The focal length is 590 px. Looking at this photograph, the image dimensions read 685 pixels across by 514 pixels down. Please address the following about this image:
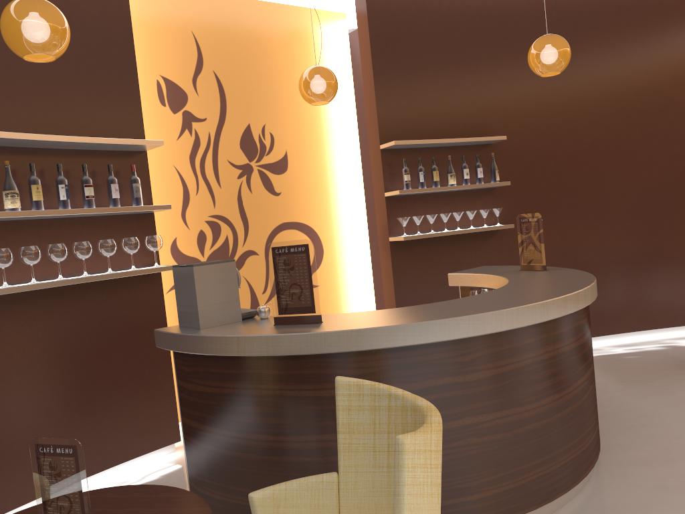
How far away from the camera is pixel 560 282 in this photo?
3.48 metres

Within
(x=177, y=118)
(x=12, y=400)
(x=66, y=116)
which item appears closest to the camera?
(x=12, y=400)

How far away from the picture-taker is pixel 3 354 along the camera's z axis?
349 centimetres

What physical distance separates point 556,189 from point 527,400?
390 cm

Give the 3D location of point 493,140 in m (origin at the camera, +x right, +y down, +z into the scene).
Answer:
(1.47, -1.13, 5.76)

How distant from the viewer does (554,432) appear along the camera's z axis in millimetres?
2979

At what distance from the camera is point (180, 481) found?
12.8 feet

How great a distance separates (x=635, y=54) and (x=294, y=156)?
3.80m

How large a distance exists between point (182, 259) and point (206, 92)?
1.53 metres

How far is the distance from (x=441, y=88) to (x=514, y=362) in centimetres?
371

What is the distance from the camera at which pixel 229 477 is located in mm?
2972

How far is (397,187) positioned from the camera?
5.64 m

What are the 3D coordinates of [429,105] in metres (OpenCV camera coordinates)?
(0.85, -1.48, 5.79)

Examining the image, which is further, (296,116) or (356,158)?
(356,158)

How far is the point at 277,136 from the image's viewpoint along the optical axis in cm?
579

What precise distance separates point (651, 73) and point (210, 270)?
5507 millimetres

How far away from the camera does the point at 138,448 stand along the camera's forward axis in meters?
4.15

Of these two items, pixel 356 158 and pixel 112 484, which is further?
pixel 356 158

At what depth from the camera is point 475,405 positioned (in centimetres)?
275

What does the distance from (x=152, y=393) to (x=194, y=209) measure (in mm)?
1752

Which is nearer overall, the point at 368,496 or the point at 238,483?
the point at 368,496

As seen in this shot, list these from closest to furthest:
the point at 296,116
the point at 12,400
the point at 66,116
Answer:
the point at 12,400
the point at 66,116
the point at 296,116

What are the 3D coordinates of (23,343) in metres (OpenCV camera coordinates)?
(-1.93, 0.52, 3.58)
